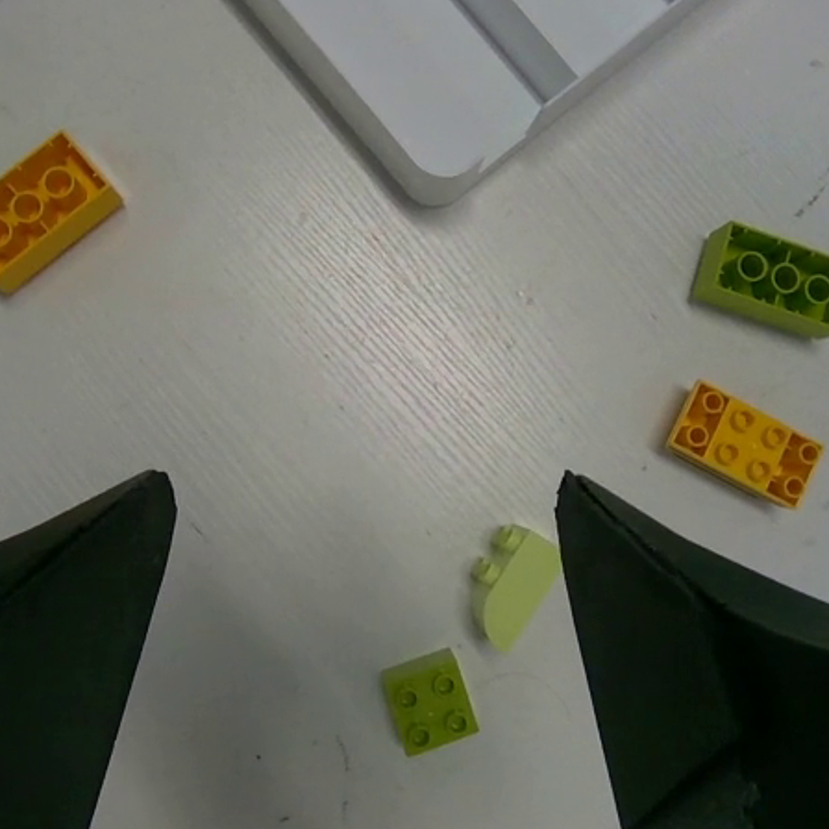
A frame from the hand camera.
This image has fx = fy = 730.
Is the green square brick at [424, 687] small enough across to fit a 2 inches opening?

yes

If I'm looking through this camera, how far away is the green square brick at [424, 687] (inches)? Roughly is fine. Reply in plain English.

12 inches, roughly.

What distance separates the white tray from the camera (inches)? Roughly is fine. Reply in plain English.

The camera is 13 inches from the white tray.

